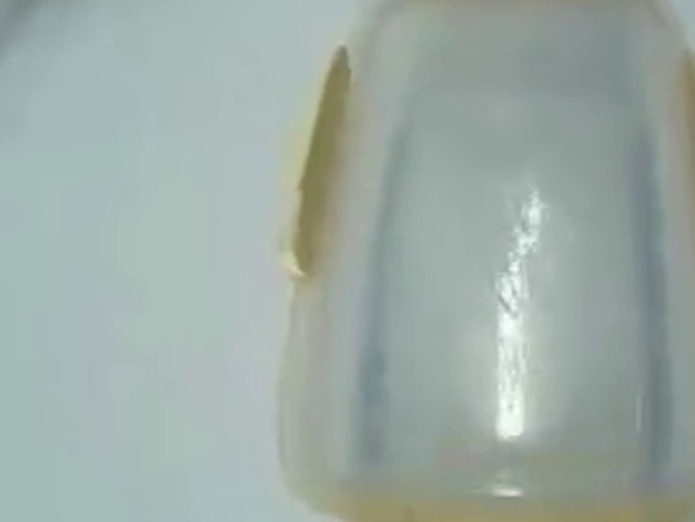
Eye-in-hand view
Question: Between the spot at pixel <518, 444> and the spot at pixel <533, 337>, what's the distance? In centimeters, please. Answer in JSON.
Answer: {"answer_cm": 3.6}

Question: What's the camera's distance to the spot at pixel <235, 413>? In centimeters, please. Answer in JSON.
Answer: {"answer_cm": 20.5}

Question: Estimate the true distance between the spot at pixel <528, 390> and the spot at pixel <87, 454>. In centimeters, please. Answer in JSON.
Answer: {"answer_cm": 19.8}

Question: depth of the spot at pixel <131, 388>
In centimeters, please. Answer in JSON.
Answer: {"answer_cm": 22.5}

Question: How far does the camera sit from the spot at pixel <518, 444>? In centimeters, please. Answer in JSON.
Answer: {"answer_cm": 15.7}

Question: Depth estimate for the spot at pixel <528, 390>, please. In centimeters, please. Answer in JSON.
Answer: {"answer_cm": 16.3}

